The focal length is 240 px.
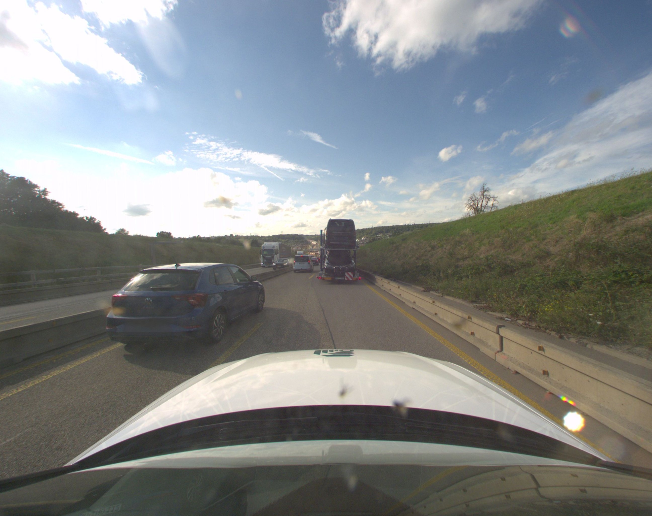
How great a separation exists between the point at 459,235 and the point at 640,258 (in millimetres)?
15393

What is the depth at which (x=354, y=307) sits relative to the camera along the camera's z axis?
757 centimetres

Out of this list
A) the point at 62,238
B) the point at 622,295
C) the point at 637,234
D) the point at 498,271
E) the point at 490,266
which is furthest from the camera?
the point at 62,238

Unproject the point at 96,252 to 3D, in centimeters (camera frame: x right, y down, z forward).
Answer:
(-4975, -93, 5181)

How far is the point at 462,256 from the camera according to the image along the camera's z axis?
1837cm

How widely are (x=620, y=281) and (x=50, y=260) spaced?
64.1m

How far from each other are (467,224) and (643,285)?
23.6 m

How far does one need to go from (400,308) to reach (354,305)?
1.45 m

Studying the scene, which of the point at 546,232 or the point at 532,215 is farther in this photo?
the point at 532,215

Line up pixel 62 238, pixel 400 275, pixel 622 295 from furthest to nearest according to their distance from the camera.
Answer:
1. pixel 62 238
2. pixel 400 275
3. pixel 622 295

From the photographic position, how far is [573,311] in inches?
185

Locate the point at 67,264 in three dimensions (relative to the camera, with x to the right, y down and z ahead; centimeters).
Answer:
(-4507, 143, 4173)

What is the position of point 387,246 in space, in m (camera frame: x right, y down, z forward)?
(11.84, -2.07, 50.63)

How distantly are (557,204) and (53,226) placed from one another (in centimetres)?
9818

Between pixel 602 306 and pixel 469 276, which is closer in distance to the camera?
pixel 602 306

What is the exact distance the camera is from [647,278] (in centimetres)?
505

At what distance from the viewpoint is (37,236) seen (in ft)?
146

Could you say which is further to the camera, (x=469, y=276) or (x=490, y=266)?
(x=490, y=266)

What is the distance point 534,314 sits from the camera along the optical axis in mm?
4867

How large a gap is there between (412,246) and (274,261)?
20.6 m

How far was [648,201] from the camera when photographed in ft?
35.2

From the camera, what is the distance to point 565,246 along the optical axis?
11.3 m

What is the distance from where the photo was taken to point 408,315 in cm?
642
